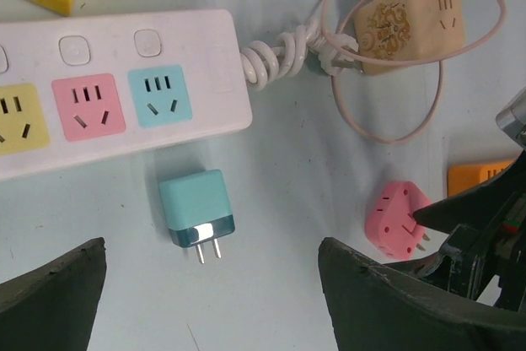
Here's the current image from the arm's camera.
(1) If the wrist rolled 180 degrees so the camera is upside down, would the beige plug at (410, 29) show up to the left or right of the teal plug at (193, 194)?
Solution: left
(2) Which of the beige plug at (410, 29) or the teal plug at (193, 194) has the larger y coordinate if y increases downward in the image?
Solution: the teal plug
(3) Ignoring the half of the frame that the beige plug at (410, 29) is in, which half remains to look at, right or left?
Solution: left
